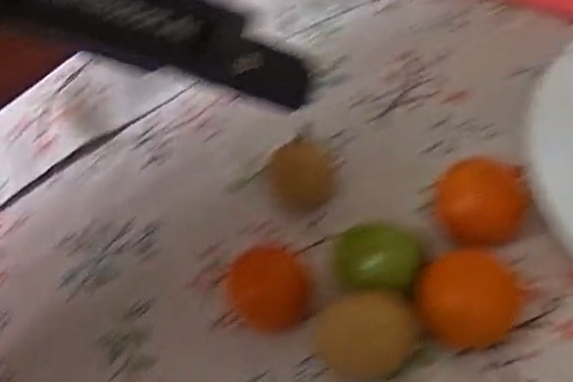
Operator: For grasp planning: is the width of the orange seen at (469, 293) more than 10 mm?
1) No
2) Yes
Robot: 2
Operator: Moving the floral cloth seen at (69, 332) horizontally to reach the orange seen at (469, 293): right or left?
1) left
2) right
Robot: 2
